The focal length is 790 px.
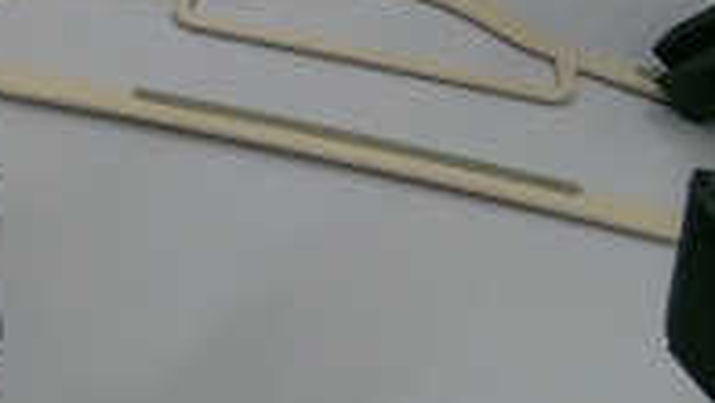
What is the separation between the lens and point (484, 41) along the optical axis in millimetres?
316

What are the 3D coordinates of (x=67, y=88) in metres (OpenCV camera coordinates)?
(-0.099, -0.038, 0.256)

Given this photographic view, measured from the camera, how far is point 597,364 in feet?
0.745

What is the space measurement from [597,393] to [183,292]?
0.114 m

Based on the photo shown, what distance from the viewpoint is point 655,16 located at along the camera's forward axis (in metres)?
0.349

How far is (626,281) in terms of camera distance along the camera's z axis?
9.82 inches

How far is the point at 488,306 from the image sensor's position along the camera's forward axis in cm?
23.3

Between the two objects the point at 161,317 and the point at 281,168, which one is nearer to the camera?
the point at 161,317

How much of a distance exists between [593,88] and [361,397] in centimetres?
16.4

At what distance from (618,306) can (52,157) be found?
176mm

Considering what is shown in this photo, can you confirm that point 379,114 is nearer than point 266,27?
Yes

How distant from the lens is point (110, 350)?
0.200 meters

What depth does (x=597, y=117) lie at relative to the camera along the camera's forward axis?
0.297 meters

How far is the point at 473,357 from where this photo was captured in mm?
221

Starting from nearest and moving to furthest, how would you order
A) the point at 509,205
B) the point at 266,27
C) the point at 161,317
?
1. the point at 161,317
2. the point at 509,205
3. the point at 266,27

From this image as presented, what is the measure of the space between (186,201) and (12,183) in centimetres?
5.3

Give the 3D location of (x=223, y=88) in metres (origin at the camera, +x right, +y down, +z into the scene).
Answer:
(-0.047, -0.039, 0.271)

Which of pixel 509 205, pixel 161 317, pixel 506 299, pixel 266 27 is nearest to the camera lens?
pixel 161 317

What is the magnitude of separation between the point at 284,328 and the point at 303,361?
11 millimetres

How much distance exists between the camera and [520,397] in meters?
0.216

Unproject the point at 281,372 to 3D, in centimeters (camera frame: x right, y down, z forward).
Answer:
(-2.0, 4.4, 20.6)

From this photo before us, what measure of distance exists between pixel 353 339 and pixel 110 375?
0.065 meters

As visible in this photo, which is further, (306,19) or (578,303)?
(306,19)
